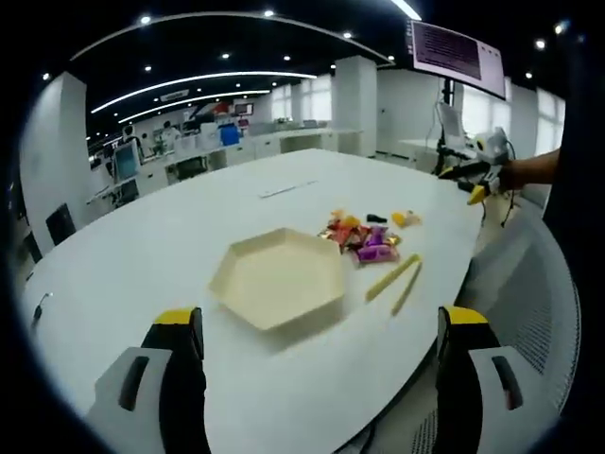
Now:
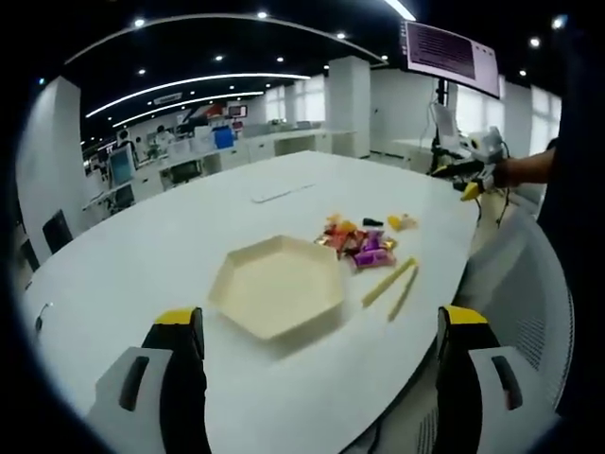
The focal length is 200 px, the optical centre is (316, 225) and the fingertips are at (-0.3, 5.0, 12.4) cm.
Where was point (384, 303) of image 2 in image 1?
[387, 298]
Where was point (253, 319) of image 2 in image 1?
[254, 310]
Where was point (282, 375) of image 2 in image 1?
[282, 367]
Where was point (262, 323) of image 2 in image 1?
[262, 315]
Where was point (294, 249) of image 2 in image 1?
[297, 242]
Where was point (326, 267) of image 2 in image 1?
[330, 259]
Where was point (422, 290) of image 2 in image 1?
[425, 286]
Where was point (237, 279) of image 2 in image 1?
[239, 270]
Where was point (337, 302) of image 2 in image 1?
[338, 295]
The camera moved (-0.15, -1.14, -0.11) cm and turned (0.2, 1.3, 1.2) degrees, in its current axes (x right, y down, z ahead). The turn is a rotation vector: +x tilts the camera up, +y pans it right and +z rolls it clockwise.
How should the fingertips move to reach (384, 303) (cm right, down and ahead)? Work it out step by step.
Match in image 1: (387, 298)
Lens distortion: small
Corrected for the turn = (387, 298) rotated by (-0.2, -1.3, -1.2) degrees = (384, 297)
Disparity in y = 297 − 303 = -6 px, too small to triangulate
Depth by eye ≈ 27.9 cm
Right of the camera ≈ 10.5 cm
Down from the camera ≈ 12.1 cm
From the fingertips = (right, down, depth) − fingertips = (10.5, 12.1, 27.9) − (-0.3, 5.0, 12.4) = (10.8, 7.1, 15.5) cm
Would the fingertips close on that exact spot? no
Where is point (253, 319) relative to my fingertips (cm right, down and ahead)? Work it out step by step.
Match in image 1: (254, 310)
Lens distortion: too large to triangulate
Depth by eye ≈ 25.4 cm
Right of the camera ≈ -9.0 cm
Down from the camera ≈ 13.5 cm
From the fingertips = (right, down, depth) − fingertips = (-9.0, 13.5, 25.4) − (-0.3, 5.0, 12.4) = (-8.7, 8.5, 13.0) cm
Would the fingertips close on that exact spot? no
